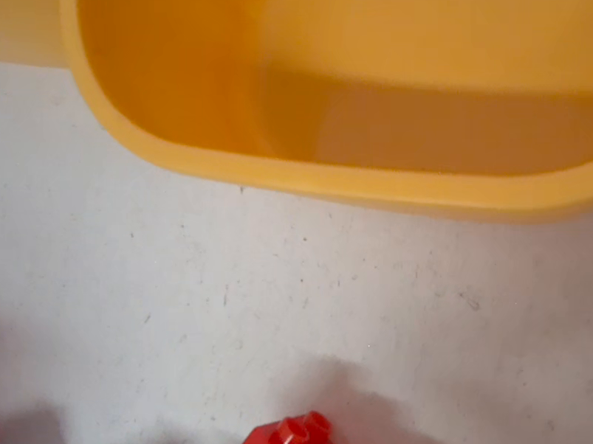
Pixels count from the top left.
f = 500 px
the scuffed white counter at 573,358 depth estimate - 12.8 cm.
point 297,339 camera depth - 17.1 cm.
closest between point 235,218 and point 91,197 - Point 235,218.
dist point 204,228 to the scuffed white counter at 573,358 - 13.6 cm.
point 204,228 distance from viewpoint - 19.9 cm.
